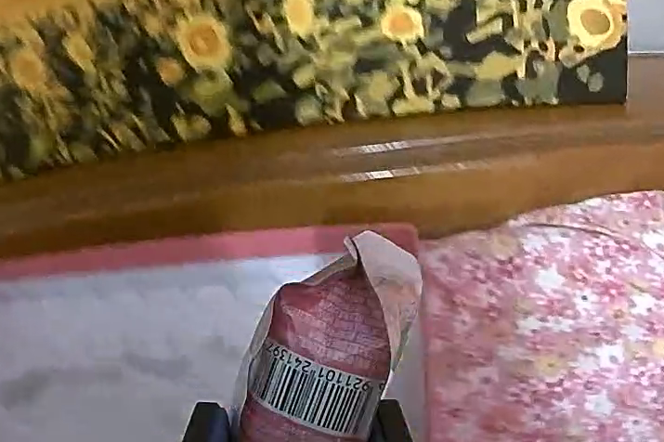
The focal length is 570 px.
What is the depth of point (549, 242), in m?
0.257
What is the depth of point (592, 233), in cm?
25.1
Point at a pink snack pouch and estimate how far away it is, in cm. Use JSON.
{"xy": [322, 357], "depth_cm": 10.8}
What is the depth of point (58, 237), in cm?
30.8
